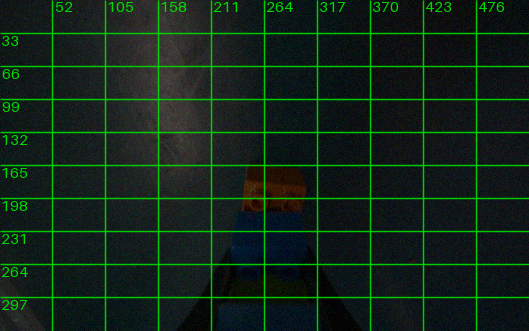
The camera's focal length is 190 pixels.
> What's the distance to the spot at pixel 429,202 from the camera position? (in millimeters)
124 mm.
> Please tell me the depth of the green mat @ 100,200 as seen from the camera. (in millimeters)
117 mm.
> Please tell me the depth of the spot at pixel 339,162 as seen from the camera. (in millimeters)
110 mm.
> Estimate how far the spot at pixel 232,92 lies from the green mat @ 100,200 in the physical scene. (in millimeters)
106 mm.
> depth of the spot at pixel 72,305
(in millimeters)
157 mm.
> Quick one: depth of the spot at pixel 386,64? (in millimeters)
91 mm.
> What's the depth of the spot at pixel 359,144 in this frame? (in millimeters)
106 mm.
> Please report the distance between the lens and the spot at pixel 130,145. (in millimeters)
104 mm.
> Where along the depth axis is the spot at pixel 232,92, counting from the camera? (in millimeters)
94 mm.
